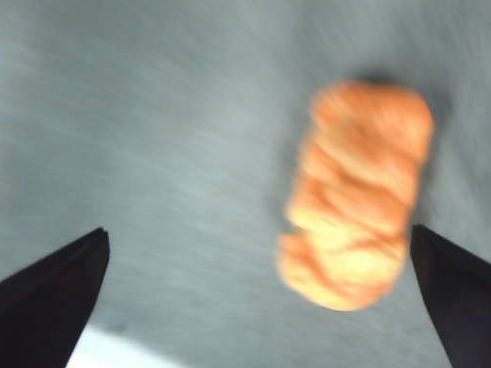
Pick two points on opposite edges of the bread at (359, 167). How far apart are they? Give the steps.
Actual span ≈ 11.5 cm
Edge pixels: (329, 307), (377, 84)
Span in the image = √((377 − 329)² + (307 − 84)²) = 228 px
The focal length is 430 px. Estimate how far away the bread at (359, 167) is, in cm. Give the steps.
Depth = focal length × actual span ÷ span in the image = 430 × 11.5 ÷ 228 = 21.7 cm
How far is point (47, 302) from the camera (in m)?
0.093
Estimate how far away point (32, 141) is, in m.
0.307
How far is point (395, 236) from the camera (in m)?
0.206
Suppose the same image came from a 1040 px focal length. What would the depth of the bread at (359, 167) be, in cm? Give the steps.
Depth = focal length × actual span ÷ span in the image = 1040 × 11.5 ÷ 228 = 52.5 cm
